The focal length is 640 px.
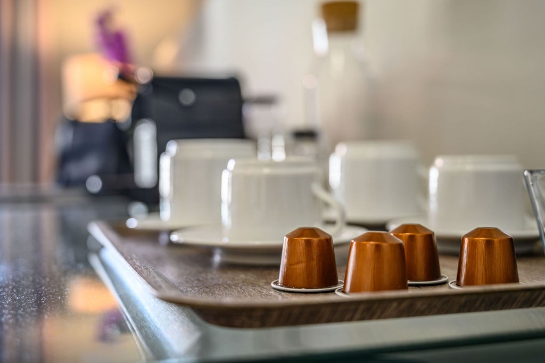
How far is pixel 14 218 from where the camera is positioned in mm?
1216

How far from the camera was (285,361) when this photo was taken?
0.32 metres

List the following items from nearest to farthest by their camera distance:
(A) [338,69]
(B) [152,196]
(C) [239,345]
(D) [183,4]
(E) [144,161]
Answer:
(C) [239,345] < (A) [338,69] < (B) [152,196] < (E) [144,161] < (D) [183,4]

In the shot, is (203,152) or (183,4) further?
(183,4)

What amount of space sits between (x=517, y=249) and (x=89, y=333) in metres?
0.40

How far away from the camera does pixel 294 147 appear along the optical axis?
42.1 inches

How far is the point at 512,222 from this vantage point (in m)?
0.60

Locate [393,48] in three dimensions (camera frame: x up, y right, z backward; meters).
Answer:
(0.25, 0.22, -1.19)

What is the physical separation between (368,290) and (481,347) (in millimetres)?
74

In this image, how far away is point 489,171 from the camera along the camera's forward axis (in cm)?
60

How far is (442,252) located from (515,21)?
37cm

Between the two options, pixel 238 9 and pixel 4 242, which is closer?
pixel 4 242

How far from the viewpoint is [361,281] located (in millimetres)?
396

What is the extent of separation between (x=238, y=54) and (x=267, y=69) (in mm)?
455

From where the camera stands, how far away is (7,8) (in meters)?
3.74

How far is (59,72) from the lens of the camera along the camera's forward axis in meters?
3.87

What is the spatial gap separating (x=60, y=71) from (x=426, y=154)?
10.7ft

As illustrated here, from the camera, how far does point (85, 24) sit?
153 inches

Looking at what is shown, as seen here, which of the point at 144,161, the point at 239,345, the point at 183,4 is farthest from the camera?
the point at 183,4

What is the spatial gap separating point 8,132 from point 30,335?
11.9ft

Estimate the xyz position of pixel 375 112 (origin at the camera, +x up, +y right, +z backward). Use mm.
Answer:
(129, 193, -1203)

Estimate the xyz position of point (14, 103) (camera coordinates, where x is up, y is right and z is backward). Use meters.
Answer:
(0.45, -1.50, -3.74)

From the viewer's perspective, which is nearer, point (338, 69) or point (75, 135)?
point (338, 69)
